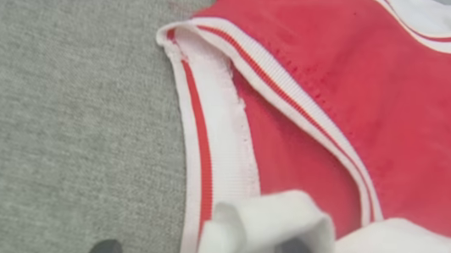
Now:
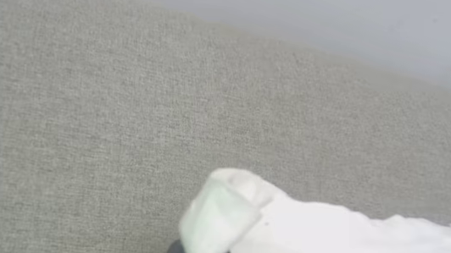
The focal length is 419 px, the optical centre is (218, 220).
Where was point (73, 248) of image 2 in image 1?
[56, 45]
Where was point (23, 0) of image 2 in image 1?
out of view
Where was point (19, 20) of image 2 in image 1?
out of view
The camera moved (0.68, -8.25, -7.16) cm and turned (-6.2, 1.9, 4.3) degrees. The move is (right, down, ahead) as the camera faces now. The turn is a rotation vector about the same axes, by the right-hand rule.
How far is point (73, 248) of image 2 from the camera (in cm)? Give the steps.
Match in image 1: (56, 45)
Lens distortion: small
With the camera's turn undone = (56, 45) rotated by (6.2, -1.9, -4.3) degrees = (15, 0)
Parallax in y = 0 − 248 = -248 px
Pixels from centre = 0 − 220 = -220 px
Depth = (focal length × move down − pixels from centre × move ahead) ÷ parallax = (419 × (-8.25) − (-220) × (-7.16)) ÷ (-248) = (-3456.75 − 1575.2) ÷ (-248) = -5031.95 ÷ (-248) = 20.3 cm
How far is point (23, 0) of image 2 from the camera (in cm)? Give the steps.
Match in image 1: out of view, so can't triangulate
Depth ≈ 26.6 cm
